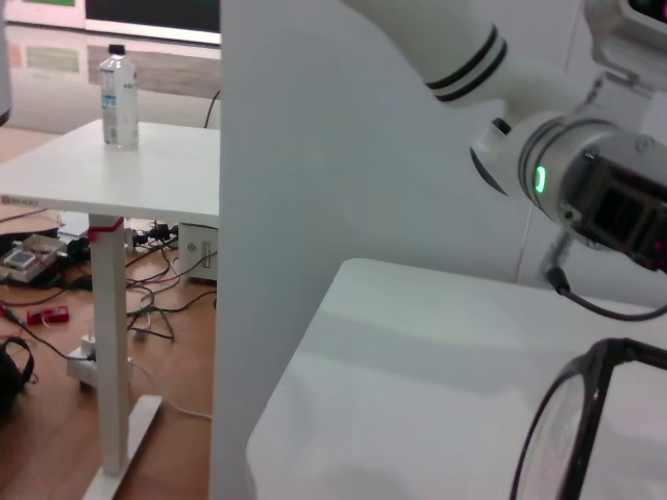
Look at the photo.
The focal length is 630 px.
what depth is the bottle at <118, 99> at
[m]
Estimated at 0.996 m.
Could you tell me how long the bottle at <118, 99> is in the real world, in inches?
I'd guess 6.6 in.
